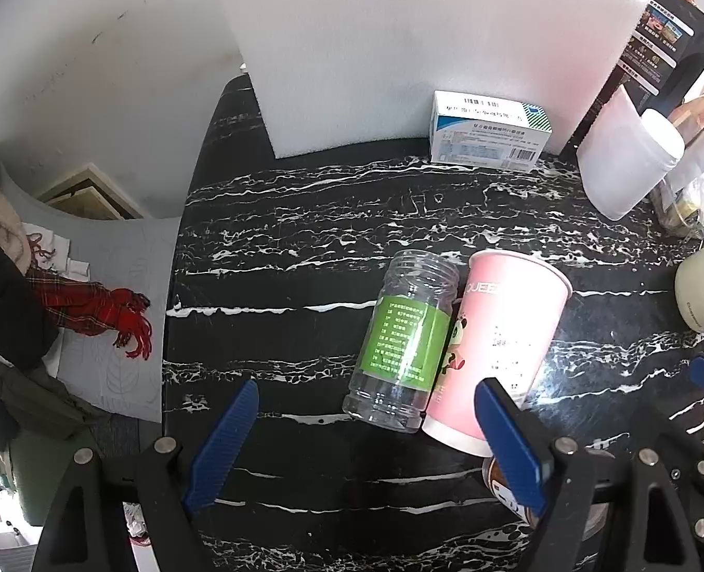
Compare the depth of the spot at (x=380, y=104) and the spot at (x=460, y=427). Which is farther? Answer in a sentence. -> The spot at (x=380, y=104) is further away.
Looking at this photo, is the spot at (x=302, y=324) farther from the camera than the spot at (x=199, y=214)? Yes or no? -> no
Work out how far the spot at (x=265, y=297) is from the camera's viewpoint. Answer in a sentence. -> The spot at (x=265, y=297) sits about 30.0 centimetres away.
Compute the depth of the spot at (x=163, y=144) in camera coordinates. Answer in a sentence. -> The spot at (x=163, y=144) sits about 56.9 centimetres away.
